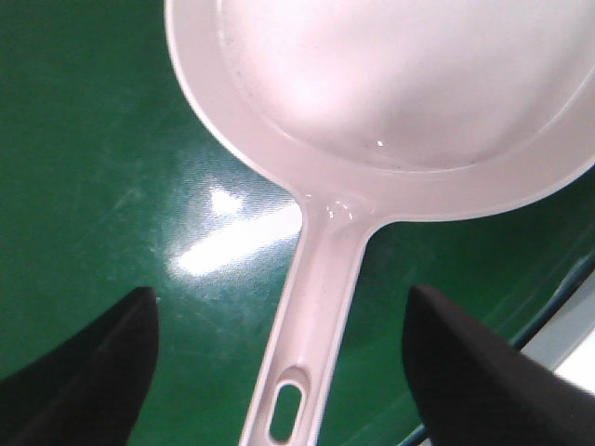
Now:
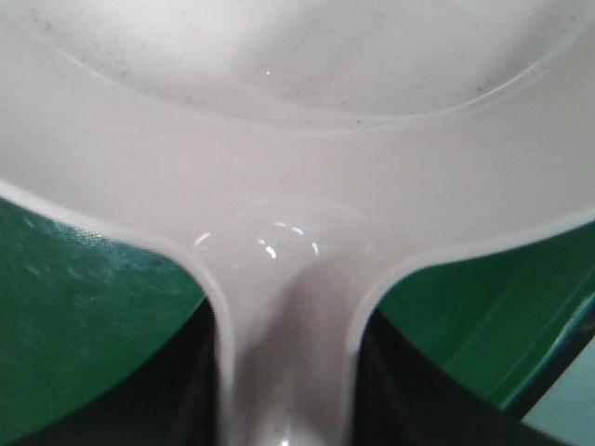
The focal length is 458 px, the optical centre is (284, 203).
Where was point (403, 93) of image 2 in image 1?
[448, 81]
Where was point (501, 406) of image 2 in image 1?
[511, 341]
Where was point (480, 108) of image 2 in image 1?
[497, 93]
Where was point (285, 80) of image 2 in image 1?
[376, 67]
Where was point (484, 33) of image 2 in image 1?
[503, 49]
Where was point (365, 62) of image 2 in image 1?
[426, 61]
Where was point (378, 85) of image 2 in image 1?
[433, 75]
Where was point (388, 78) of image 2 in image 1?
[439, 71]
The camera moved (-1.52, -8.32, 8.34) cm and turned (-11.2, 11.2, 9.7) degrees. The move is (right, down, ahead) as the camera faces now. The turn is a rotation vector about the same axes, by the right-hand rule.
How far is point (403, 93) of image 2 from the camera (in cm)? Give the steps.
Same point in image 1: (448, 81)
Lens distortion: small
Corrected for the turn = (448, 81) rotated by (11.2, -11.2, -9.7) degrees = (331, -33)
Disparity in y = -33 − 93 = -126 px
Pixels from centre = -33 − 203 = -236 px
Depth = (focal length × move down − pixels from centre × move ahead) / disparity = (458 × (-8.32) − (-236) × 8.34) / (-126) = (-3810.56 − (-1968.24)) / (-126) = -1842.32 / (-126) = 14.6 cm
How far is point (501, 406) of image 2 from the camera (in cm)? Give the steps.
Same point in image 1: (511, 341)
Lens distortion: small
Corrected for the turn = (511, 341) rotated by (11.2, -11.2, -9.7) degrees = (414, 213)
Disparity in y = 213 − 406 = -193 px
Pixels from centre = 213 − 203 = 10 px
Depth = (focal length × move down − pixels from centre × move ahead) / disparity = (458 × (-8.32) − 10 × 8.34) / (-193) = (-3810.56 − 83.4) / (-193) = -3893.96 / (-193) = 20.2 cm
